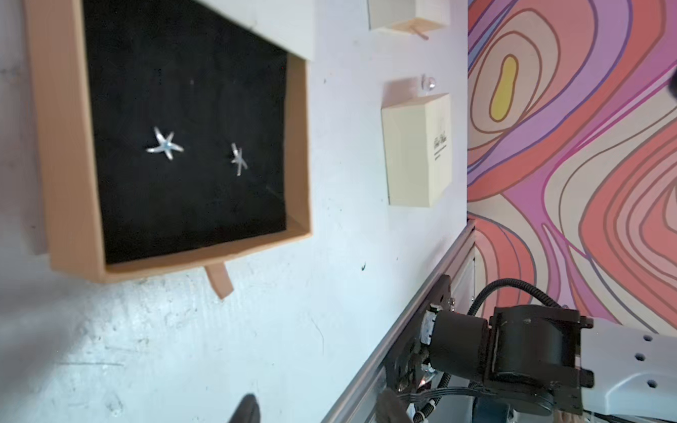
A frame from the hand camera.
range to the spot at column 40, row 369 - 9.2 cm.
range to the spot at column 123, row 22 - 9.1 cm.
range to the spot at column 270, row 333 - 17.9 cm.
